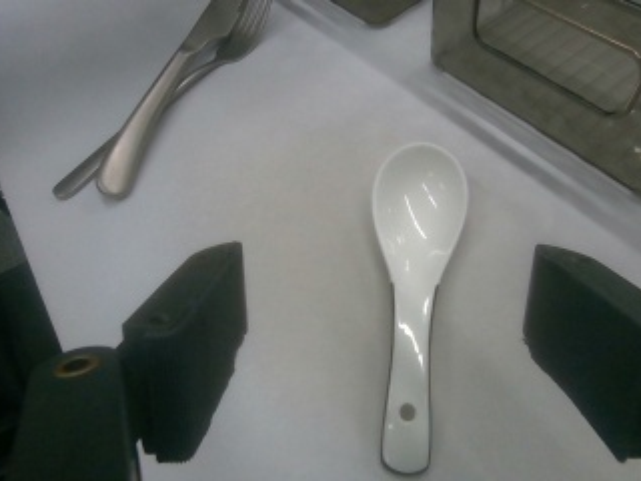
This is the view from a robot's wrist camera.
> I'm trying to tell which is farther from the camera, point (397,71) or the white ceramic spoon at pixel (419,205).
point (397,71)
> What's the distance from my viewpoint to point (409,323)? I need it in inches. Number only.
6.5
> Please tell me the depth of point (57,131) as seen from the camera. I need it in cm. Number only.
28.3
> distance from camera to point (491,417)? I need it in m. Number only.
0.156
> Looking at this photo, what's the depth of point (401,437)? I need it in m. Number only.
0.150
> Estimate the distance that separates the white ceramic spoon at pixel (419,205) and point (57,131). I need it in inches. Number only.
9.2
